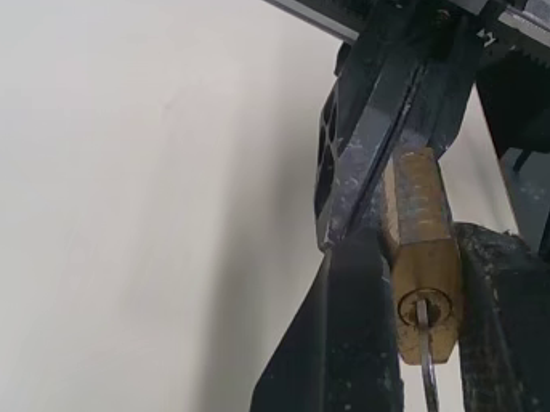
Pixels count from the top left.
[request] How far does the padlock located at [420, 252] lie from the point of view of this shot, in meters?
[reply] 0.083m.
[request] How long does the padlock located at [420, 252] measure from end to end, in meters?
[reply] 0.036m.
